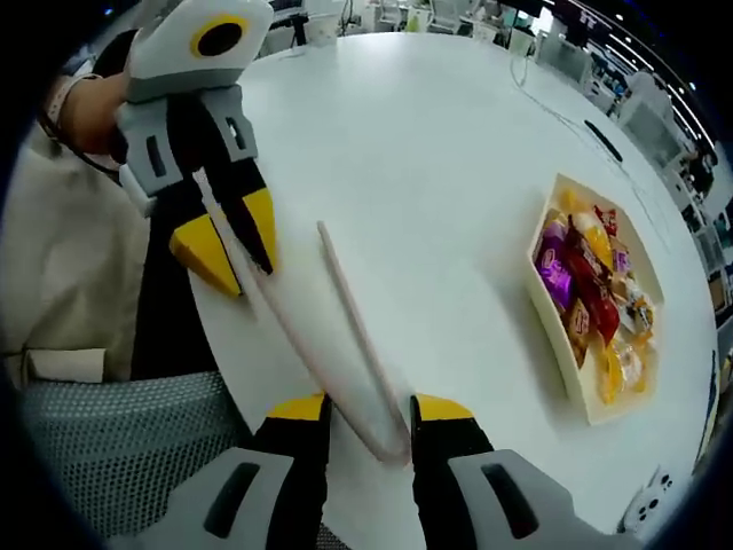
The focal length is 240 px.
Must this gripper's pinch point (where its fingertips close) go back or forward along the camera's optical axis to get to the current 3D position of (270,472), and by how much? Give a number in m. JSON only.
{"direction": "back", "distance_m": 0.082}

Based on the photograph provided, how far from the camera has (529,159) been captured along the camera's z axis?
7.64 inches

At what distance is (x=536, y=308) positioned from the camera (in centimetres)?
12.9

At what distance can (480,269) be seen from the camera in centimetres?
14.8

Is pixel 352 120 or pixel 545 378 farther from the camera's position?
pixel 352 120

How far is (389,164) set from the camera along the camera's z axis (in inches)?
7.15

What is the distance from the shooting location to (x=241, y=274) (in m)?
0.148

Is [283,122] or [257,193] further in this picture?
[283,122]

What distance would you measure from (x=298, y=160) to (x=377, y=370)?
0.584ft

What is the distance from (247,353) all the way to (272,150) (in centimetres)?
18.2

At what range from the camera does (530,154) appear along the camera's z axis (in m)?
0.198

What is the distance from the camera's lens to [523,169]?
0.187 metres

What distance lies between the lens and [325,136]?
198 mm

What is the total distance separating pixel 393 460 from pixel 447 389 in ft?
0.167

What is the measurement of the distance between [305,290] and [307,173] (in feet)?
0.331

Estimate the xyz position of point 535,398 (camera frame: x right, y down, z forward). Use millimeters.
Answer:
(106, 74, 116)

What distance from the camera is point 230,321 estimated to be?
13.6cm

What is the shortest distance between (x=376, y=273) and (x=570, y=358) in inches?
5.09

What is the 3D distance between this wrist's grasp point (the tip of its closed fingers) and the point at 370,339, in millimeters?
26

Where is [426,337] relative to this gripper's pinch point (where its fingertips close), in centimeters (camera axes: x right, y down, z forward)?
(2.1, -2.4, 0.5)

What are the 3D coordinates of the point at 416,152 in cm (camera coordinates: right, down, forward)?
(4.0, -11.4, 18.8)

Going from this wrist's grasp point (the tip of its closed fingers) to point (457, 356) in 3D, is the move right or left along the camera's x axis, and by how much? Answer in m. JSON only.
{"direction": "right", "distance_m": 0.039}

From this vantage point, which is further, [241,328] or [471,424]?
[241,328]

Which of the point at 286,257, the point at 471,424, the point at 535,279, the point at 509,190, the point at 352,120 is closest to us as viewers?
the point at 471,424

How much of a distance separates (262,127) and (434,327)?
0.266 metres

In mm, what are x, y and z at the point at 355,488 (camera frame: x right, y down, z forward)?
(-8, 117, 100)

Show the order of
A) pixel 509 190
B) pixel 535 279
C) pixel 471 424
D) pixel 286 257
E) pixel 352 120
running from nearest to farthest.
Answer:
pixel 471 424 < pixel 535 279 < pixel 286 257 < pixel 509 190 < pixel 352 120
